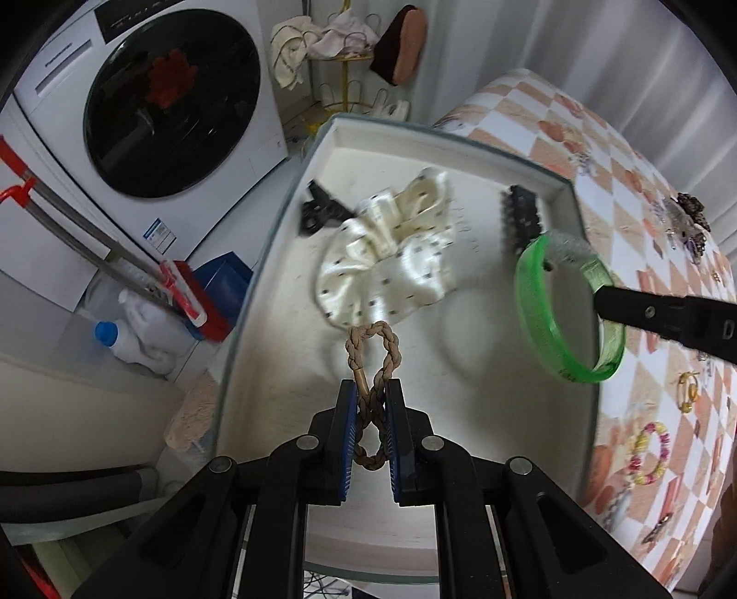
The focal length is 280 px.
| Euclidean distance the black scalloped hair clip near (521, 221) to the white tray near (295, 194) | 6.4 inches |
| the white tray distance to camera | 6.3 inches |
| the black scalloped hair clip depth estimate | 7.3 inches |
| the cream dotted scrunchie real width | 3.5 inches |
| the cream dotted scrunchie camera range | 5.8 inches |
